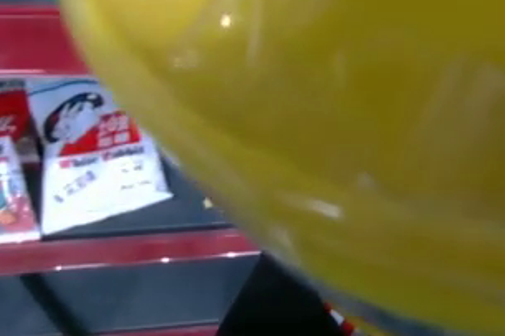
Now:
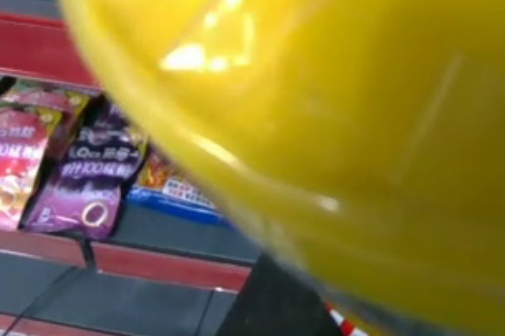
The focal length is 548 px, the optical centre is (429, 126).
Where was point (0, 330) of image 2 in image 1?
out of view
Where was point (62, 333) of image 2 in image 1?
out of view
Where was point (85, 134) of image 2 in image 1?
out of view
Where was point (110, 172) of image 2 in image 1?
out of view
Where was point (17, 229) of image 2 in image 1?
out of view
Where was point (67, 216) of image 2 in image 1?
out of view
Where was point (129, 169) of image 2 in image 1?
out of view
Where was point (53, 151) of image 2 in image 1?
out of view
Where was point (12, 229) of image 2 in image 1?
out of view
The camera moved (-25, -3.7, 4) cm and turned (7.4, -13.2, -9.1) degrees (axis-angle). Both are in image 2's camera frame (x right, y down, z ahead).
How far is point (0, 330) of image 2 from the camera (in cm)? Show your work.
In image 1: out of view, so can't triangulate
Estimated depth ≈ 105.8 cm
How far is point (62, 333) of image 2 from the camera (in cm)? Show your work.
In image 1: out of view, so can't triangulate
Estimated depth ≈ 103.3 cm
